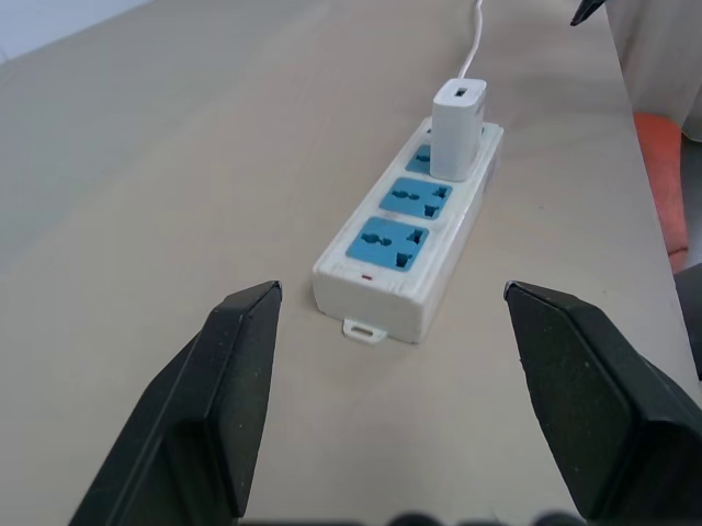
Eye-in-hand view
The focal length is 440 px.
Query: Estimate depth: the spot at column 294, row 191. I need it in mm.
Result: 308
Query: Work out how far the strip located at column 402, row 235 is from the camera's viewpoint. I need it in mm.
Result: 215
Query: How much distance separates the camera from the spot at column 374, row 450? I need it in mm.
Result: 174
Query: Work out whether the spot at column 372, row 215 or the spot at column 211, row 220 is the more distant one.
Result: spot at column 211, row 220
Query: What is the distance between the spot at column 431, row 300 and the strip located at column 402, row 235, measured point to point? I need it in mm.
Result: 36
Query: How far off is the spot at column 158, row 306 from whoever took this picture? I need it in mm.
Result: 239
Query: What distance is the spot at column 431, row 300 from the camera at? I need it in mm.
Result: 203
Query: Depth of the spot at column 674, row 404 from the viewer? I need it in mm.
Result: 60
